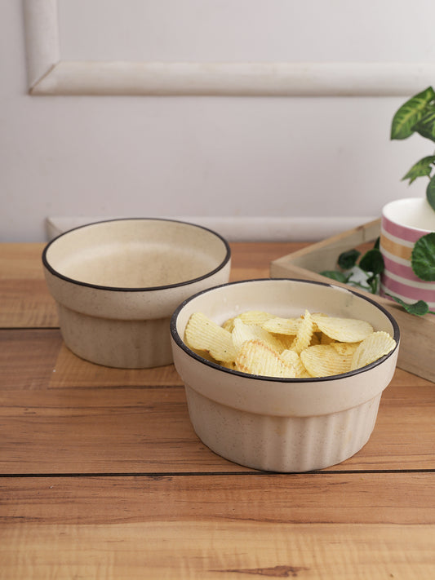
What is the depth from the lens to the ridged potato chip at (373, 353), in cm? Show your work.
Opposite edges: (350, 368), (396, 343)
Physical size parallel to the image plane: about 4.2 cm
Size in pixels = sqrt((396 - 350)^2 + (368 - 343)^2) = 52 px
Focal length: about 610 px
Depth = focal length * physical size / size in pixels = 610 * 4.2 / 52 = 49.3 cm
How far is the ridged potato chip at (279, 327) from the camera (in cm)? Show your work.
Opposite edges: (262, 325), (299, 327)
Physical size parallel to the image plane: about 3.4 cm
Size in pixels = sqrt((299 - 262)^2 + (327 - 325)^2) = 37 px
Depth = focal length * physical size / size in pixels = 610 * 3.4 / 37 = 56.1 cm
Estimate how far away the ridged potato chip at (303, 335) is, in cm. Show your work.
Opposite edges: (310, 313), (296, 352)
Physical size parallel to the image plane: about 3.7 cm
Size in pixels = sqrt((310 - 296)^2 + (352 - 313)^2) = 41 px
Depth = focal length * physical size / size in pixels = 610 * 3.7 / 41 = 55.0 cm
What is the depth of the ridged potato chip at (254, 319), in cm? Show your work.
Opposite edges: (235, 318), (273, 316)
Physical size parallel to the image plane: about 3.7 cm
Size in pixels = sqrt((273 - 235)^2 + (318 - 316)^2) = 38 px
Depth = focal length * physical size / size in pixels = 610 * 3.7 / 38 = 59.4 cm
